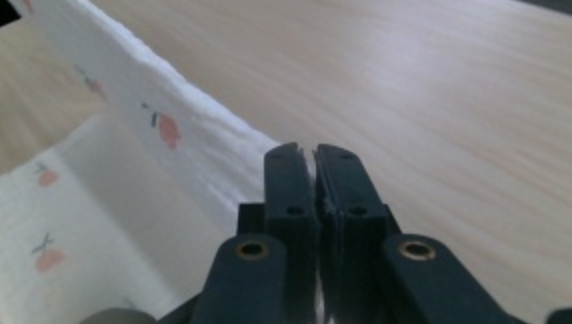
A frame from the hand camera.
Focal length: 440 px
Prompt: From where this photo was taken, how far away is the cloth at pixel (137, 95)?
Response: 19.1 cm.

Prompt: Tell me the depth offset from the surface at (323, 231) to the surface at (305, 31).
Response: 32.7 cm.

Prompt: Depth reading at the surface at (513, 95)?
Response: 32.0 cm.

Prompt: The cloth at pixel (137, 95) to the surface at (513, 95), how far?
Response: 26.6 cm.

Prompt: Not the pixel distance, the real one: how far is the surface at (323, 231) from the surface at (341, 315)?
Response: 1.6 cm.

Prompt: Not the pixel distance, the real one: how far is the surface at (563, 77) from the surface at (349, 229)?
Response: 32.7 cm.

